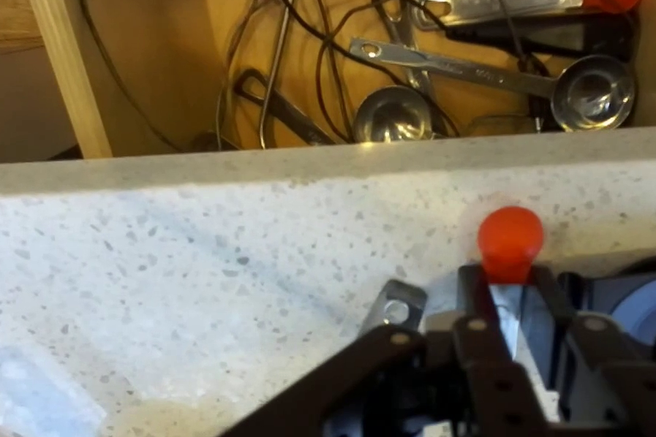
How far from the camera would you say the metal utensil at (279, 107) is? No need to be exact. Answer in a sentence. The metal utensil at (279, 107) sits about 29 cm away.
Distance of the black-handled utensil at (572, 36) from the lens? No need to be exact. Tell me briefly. Depth: 27 cm.
